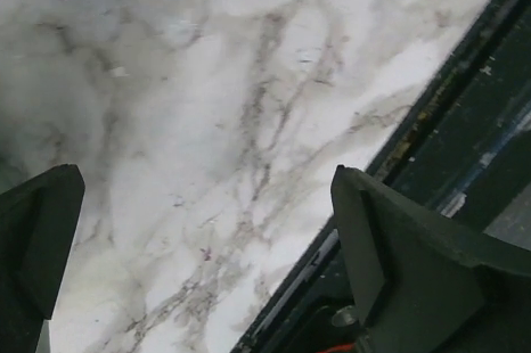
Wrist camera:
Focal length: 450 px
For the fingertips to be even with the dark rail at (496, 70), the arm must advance 12 centimeters.
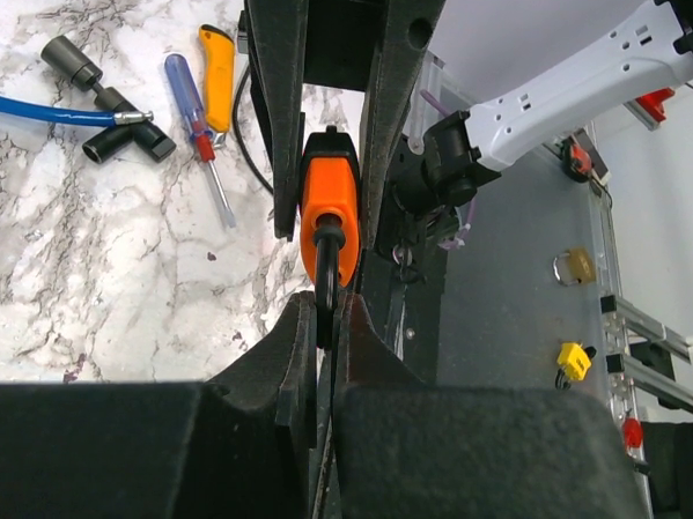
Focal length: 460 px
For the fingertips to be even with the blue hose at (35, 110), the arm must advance 24 centimeters.
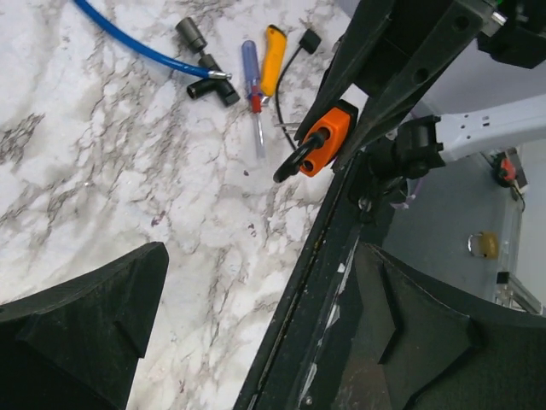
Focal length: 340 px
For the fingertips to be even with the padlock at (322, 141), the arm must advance 8 centimeters.
